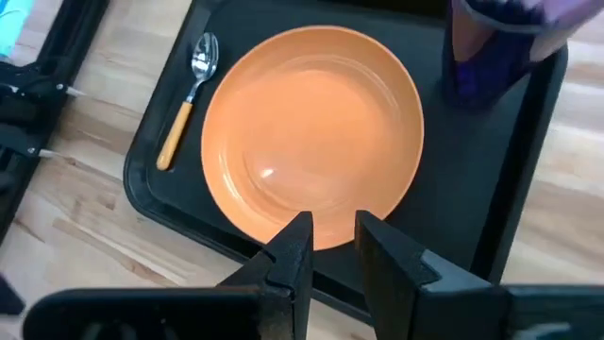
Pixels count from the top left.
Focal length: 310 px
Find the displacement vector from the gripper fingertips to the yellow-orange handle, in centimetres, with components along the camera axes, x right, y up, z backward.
-20.4, 3.3, -30.1
